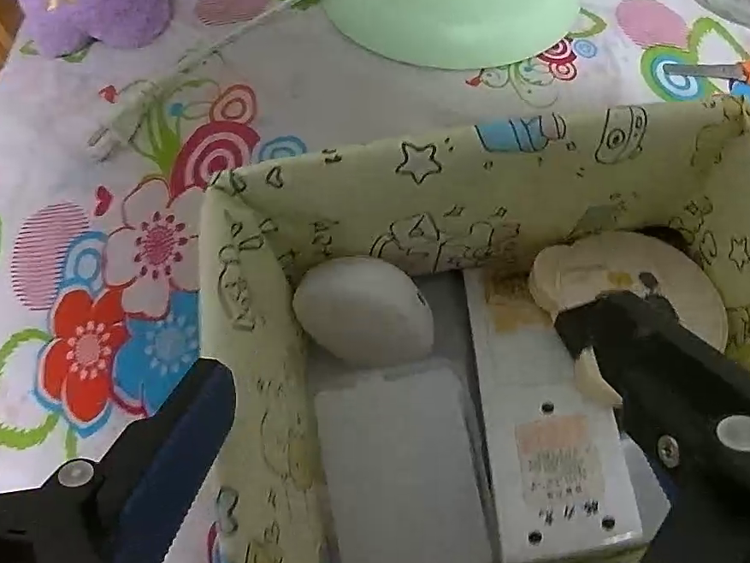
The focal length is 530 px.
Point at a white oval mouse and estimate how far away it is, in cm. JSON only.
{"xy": [363, 314], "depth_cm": 17.6}
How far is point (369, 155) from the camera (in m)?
0.149
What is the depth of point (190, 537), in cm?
17.7
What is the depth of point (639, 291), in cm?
18.8
